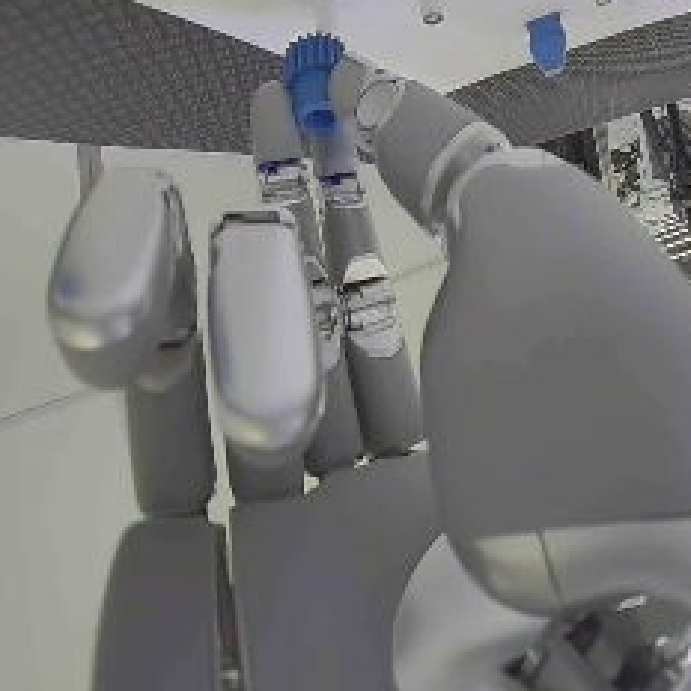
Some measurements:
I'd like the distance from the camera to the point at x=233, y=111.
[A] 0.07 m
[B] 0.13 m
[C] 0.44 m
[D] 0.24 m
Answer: [D] 0.24 m
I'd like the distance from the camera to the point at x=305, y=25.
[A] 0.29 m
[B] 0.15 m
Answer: [B] 0.15 m
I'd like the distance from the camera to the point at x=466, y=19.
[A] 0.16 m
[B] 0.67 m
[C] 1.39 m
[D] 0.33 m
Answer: [A] 0.16 m
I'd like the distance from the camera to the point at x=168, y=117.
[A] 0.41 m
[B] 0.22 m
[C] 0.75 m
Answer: [B] 0.22 m
